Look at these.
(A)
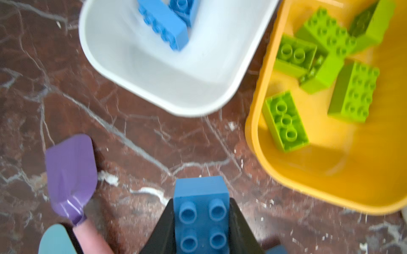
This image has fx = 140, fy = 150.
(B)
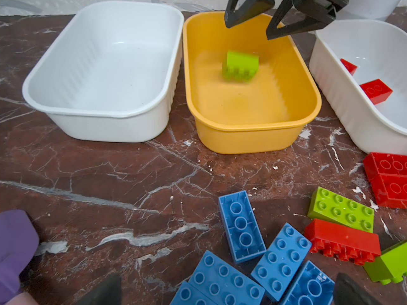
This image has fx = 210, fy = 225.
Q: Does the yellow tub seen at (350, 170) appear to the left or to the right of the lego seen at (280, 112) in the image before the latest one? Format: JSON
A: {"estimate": "right"}
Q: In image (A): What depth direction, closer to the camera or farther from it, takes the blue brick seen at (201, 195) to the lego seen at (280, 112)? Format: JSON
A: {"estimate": "farther"}
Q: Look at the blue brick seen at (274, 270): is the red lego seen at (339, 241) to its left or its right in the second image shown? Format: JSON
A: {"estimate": "right"}
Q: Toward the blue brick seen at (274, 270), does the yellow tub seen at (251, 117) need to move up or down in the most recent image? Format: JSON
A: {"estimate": "down"}
